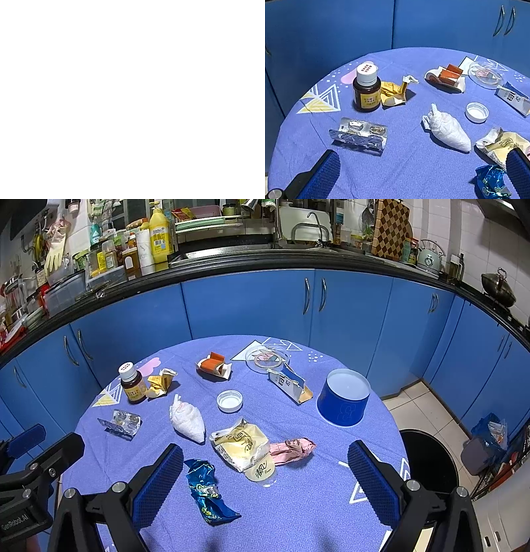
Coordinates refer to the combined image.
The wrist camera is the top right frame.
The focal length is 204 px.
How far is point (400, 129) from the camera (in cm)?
30.2
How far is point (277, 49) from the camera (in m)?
0.416
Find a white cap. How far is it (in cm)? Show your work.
Pixel: (476, 113)
Endpoints: (466, 107), (486, 118)
Size in pixels = √((486 - 466)² + (118 - 107)²) = 23 px
Physical size ≈ 4.0 cm
Depth = focal length × physical size / size in pixels = 204 × 4.0 / 23 = 35.5 cm
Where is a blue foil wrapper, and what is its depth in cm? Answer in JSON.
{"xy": [494, 192], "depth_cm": 21.5}
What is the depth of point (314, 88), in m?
0.337
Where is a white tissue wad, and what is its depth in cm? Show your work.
Pixel: (446, 130)
Endpoints: (427, 114), (471, 147)
Size in pixels = √((471 - 427)² + (147 - 114)²) = 55 px
Physical size ≈ 8.2 cm
Depth = focal length × physical size / size in pixels = 204 × 8.2 / 55 = 30.4 cm
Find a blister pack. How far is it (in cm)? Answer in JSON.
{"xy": [359, 136], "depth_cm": 25.4}
